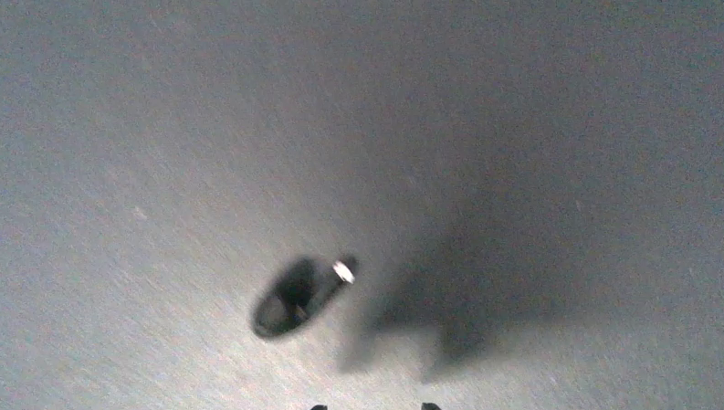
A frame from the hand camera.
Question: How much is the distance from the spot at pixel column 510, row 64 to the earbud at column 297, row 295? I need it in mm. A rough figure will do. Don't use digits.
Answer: Ninety millimetres

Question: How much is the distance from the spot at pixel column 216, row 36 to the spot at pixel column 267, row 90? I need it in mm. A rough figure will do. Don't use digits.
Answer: Twenty-one millimetres

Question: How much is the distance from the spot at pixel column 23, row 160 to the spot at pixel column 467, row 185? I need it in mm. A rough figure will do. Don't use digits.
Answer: One hundred thirty-nine millimetres

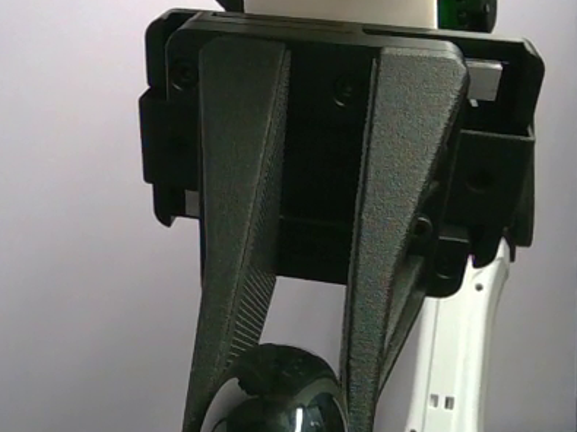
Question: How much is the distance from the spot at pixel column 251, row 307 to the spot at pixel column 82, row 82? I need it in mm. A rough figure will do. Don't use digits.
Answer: Six hundred eleven millimetres

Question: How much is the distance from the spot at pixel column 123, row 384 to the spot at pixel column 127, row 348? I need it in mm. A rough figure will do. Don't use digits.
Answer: Forty-five millimetres

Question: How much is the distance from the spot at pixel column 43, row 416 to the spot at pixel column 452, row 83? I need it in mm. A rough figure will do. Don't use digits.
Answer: Seven hundred forty millimetres

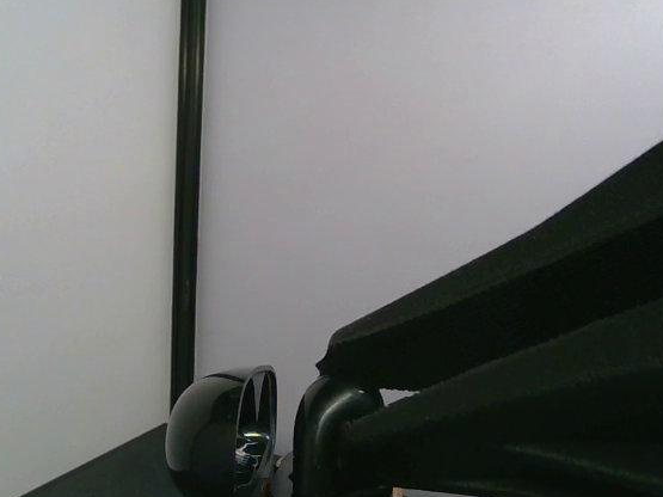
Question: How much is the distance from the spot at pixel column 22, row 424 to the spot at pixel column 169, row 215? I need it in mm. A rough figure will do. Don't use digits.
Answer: Three hundred fifty-eight millimetres

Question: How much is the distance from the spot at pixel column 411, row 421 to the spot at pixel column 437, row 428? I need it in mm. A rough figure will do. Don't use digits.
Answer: Four millimetres

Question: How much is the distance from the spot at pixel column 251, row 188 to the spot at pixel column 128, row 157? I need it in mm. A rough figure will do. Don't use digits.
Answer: One hundred eighty-five millimetres

